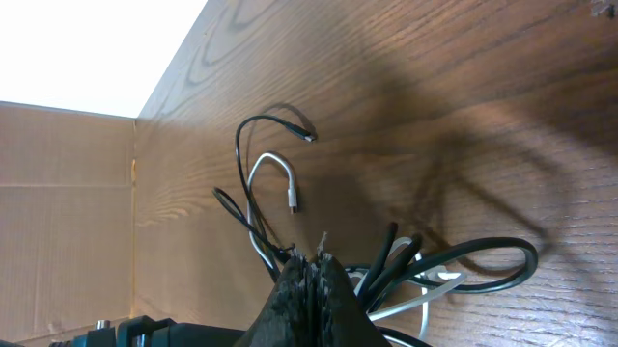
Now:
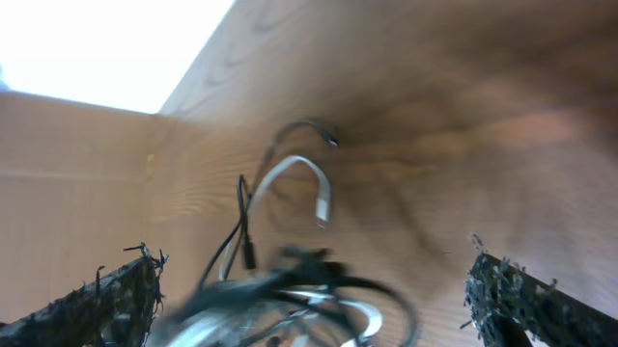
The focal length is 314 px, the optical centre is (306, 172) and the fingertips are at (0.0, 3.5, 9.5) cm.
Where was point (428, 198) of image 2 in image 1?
[402, 187]
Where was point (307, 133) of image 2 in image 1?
[282, 129]
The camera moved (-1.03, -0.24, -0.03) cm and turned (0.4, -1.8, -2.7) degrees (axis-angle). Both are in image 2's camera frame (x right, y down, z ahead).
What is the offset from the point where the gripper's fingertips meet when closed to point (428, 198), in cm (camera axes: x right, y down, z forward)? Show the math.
In image 1: (402, 187)
Lens distortion: small
Without the rotation = (402, 187) rotated by (-0.4, 1.8, 2.7) degrees = (412, 194)
Parallax in x = 412 - 428 = -16 px
Pixels from centre = 412 - 306 = 106 px
Depth = (focal length × move right - pixels from centre × move ahead) / parallax = (314 × (-1.03) - 106 × (-0.03)) / (-16) = (-323.42 - (-3.18)) / (-16) = -320.24 / (-16) = 20.0 cm
Right of the camera = (x - centre x) × depth / focal length = (428 - 306) × 20.0 / 314 = 7.8 cm
Down from the camera = (y - centre y) × depth / focal length = (198 - 172) × 20.0 / 314 = 1.7 cm
From the fingertips = (right, down, depth) - fingertips = (7.8, 1.7, 20.0) - (0.0, 3.5, 9.5) = (7.8, -1.8, 10.5) cm
Is that point where the fingertips would close? no
